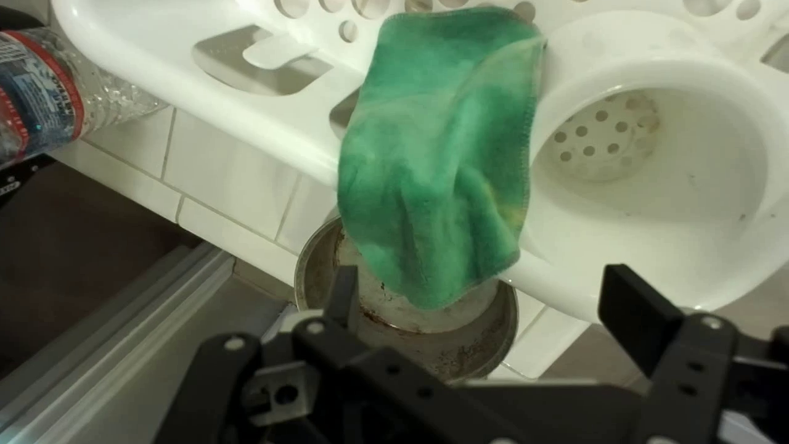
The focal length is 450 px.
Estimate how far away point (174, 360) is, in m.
1.190
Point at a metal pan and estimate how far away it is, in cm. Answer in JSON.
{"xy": [444, 346], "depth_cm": 36.9}
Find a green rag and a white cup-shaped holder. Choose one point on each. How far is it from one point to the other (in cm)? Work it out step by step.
Green rag: pixel (431, 160), depth ≈ 18.9 cm
White cup-shaped holder: pixel (654, 135), depth ≈ 27.2 cm
Difference in the image plane ≈ 14.3 cm
Depth difference = 27.2 - 18.9 = 8.3 cm
Straight-line distance = √(difference in the image plane² + depth difference²) = √(14.3² + 8.3²) = 16.5 cm
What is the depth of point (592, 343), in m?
1.370
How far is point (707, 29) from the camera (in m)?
0.241
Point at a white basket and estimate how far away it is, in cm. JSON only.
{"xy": [184, 92], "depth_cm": 21.2}
